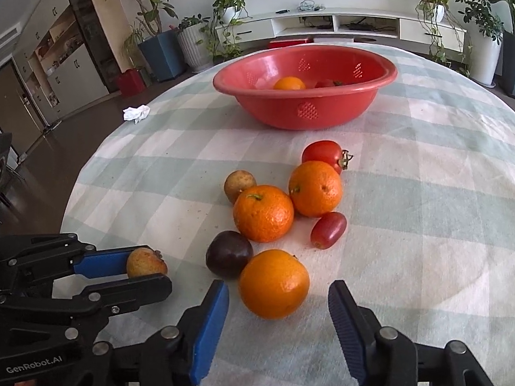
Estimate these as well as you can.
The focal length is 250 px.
[request] If you numbered the little red fruit at pixel [328, 229] and the dark plum from left to right, which would get number 1: the dark plum or the little red fruit at pixel [328, 229]?
[reply] the dark plum
[request] If the picture were flipped upside down, would the little red fruit at pixel [328, 229] be above the red tomato at pixel [323, 155]?
[reply] yes
[request] Of the little red fruit at pixel [328, 229] or the dark plum, which would a right-moving sweep hit last?
[reply] the little red fruit
